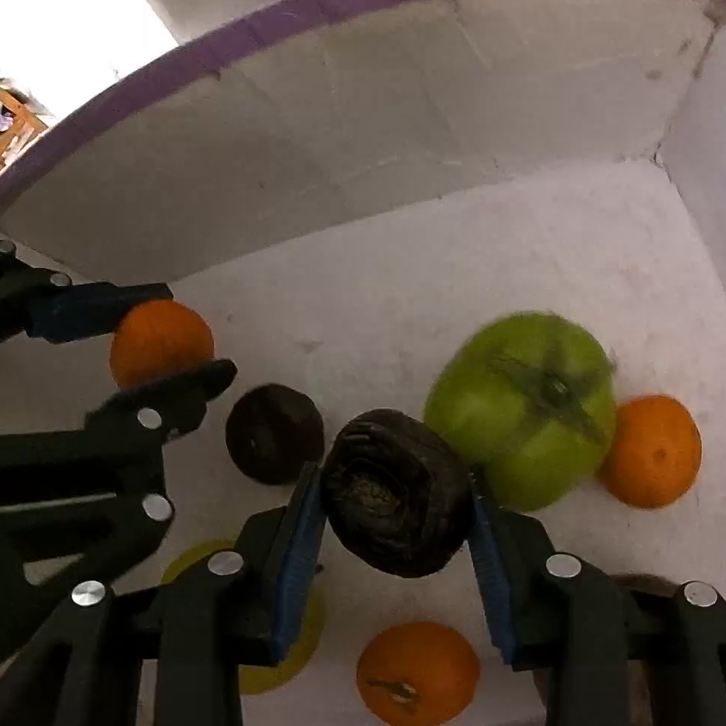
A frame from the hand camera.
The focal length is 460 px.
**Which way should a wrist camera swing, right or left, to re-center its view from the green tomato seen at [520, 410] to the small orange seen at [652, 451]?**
right

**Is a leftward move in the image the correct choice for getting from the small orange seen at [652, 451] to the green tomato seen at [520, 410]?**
yes

